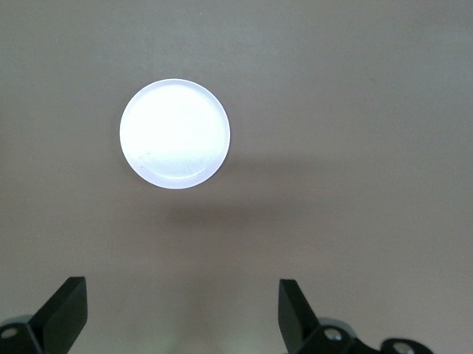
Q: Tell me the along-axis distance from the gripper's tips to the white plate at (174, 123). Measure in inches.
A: 16.0 in.
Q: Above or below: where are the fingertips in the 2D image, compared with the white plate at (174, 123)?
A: Below.
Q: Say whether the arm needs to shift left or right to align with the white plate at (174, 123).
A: Left.
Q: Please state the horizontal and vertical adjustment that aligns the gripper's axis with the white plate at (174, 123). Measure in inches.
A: Left: 1.6 in, up: 3.5 in.
